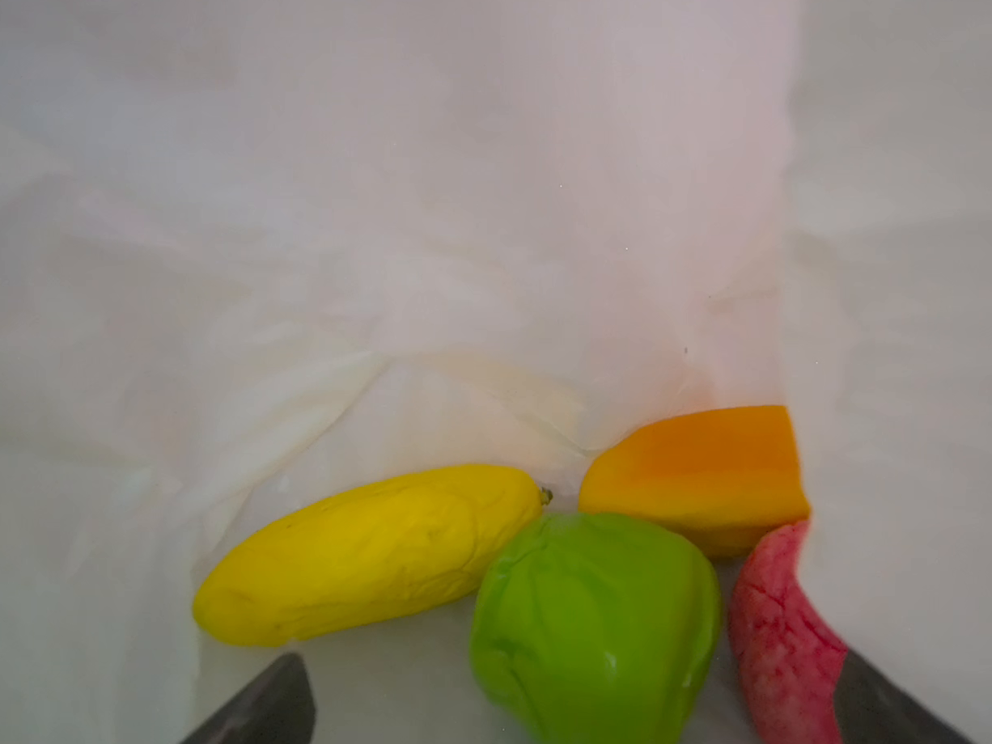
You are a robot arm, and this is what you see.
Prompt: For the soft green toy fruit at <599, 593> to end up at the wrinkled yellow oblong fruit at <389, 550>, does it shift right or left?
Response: left

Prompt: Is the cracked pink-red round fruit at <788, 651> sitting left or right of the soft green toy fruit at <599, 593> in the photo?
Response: right

